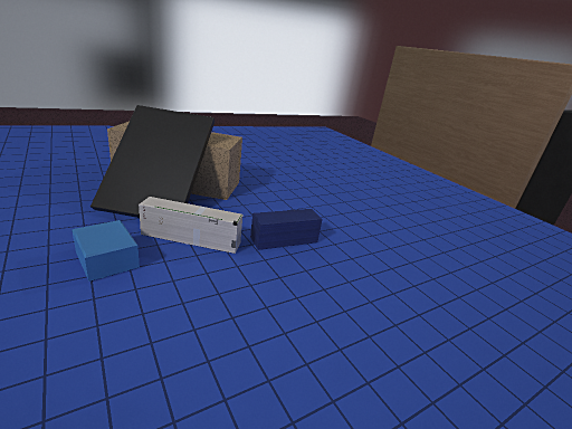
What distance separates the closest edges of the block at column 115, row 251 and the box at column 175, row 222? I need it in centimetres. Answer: 1.5
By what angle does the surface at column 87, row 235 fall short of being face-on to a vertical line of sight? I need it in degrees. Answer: 0
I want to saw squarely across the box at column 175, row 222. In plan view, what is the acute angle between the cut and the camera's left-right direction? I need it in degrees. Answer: 85
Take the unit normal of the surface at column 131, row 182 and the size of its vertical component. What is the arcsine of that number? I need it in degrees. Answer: 50
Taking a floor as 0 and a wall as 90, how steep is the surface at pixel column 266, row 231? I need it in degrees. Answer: 90
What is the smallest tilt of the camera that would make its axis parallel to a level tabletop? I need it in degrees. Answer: 27
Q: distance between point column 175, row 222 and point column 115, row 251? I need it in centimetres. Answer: 5.2
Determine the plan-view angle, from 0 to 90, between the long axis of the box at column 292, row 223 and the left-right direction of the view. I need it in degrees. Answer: 24
